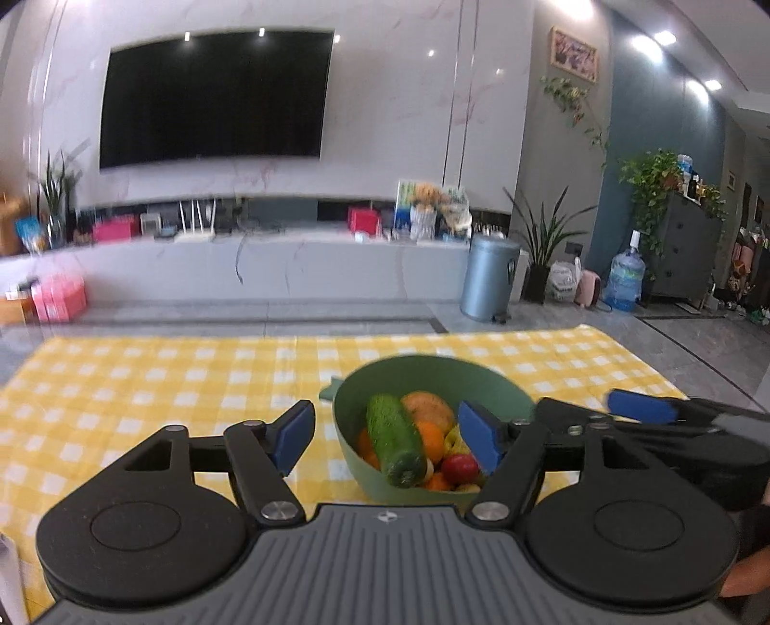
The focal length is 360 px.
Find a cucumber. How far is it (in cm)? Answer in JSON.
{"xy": [394, 445], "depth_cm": 22.9}
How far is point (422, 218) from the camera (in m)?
1.85
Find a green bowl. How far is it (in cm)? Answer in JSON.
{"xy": [433, 380], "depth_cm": 39.6}
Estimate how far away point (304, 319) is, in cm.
157.0
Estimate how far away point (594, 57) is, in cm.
169.2
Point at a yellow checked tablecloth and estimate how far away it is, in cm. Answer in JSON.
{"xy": [144, 384], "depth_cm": 39.7}
